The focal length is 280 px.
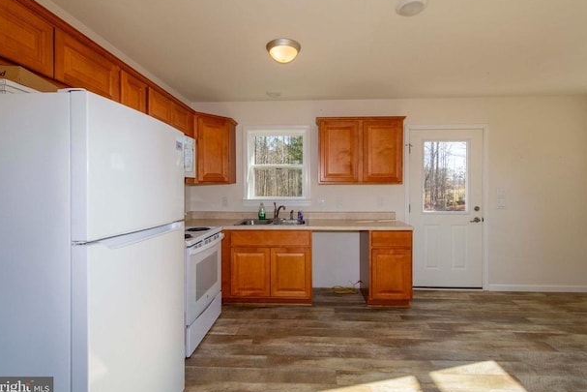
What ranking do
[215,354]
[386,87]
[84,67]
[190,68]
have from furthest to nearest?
[386,87] → [190,68] → [215,354] → [84,67]

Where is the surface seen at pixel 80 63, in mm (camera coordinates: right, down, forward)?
(-1305, -815, 1699)

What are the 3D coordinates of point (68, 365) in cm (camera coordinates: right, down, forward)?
(-78, 58, 97)

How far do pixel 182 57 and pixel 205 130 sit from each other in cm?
93

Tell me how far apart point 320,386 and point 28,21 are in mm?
2648

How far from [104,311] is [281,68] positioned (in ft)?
7.81

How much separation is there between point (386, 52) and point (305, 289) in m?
2.43

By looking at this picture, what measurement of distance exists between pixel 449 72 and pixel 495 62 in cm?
37

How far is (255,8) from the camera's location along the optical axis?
1.76 meters

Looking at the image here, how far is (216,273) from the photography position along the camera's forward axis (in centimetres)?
276

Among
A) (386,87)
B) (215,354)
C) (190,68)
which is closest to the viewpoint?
(215,354)

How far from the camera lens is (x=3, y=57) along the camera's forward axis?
51.1 inches

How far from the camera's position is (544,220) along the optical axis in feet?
11.3

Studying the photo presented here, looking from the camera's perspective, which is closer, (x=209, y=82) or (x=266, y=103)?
(x=209, y=82)

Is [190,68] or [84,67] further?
[190,68]

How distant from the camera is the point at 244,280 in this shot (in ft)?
9.96

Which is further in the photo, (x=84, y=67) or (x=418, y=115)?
(x=418, y=115)

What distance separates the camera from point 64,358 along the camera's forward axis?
0.97 metres

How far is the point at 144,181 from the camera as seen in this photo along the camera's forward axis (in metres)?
1.26

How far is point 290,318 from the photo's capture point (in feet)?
9.04

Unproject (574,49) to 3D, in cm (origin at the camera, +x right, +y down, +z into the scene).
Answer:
(236, -122, 228)

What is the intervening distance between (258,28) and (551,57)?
2577 mm

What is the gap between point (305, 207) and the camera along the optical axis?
3.65 m
